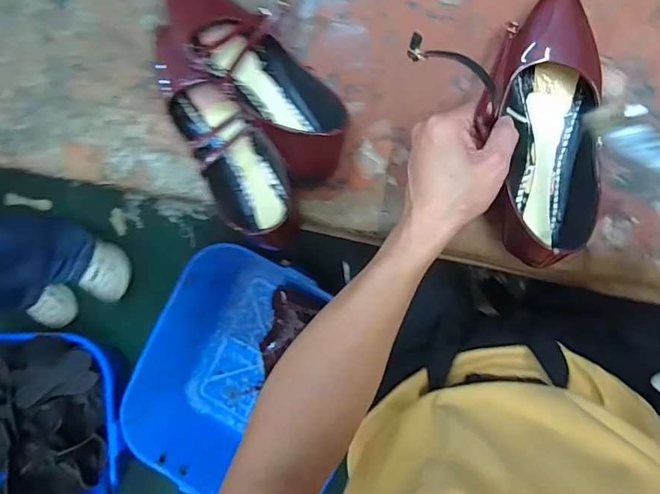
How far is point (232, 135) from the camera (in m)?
0.401
